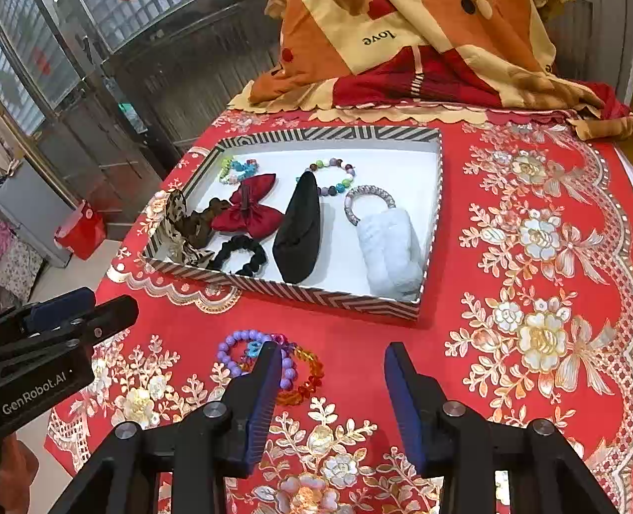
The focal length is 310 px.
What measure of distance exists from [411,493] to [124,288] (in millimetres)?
423

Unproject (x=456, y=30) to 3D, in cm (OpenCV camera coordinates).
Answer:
(22.6, -38.1, 36.6)

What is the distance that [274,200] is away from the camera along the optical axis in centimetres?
37.5

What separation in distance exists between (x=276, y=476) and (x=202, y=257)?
0.230 meters

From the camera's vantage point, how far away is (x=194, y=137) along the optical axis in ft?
3.614

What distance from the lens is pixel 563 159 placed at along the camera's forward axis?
29.2 centimetres

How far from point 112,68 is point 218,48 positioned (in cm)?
54.1

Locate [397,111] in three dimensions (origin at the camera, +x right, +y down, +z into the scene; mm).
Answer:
(122, -224, 421)

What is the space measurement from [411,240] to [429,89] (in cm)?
32.0

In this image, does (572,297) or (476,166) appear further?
(476,166)

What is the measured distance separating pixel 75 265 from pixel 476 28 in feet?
9.638

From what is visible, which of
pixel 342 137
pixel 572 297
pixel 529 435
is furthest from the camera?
pixel 342 137

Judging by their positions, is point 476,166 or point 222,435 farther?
point 476,166

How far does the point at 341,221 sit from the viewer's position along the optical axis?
0.324 meters

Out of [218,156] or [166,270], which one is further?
[218,156]

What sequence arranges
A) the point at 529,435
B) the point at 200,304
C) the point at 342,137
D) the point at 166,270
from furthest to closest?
the point at 342,137 > the point at 166,270 > the point at 200,304 > the point at 529,435

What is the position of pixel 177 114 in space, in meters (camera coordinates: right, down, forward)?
(-0.538, -0.555, 1.010)

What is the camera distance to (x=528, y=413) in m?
0.170

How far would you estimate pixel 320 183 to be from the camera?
36.9 cm

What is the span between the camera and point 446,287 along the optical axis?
253 millimetres

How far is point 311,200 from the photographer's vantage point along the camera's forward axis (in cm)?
29.5

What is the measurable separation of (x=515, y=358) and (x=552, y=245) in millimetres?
127

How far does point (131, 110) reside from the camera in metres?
1.019
